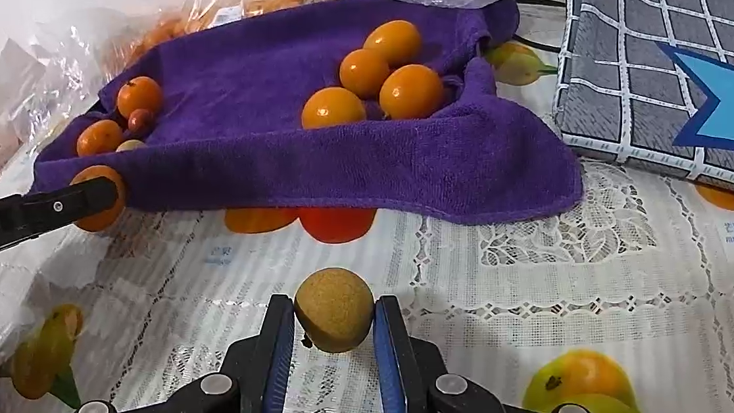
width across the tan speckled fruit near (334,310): 2 cm.
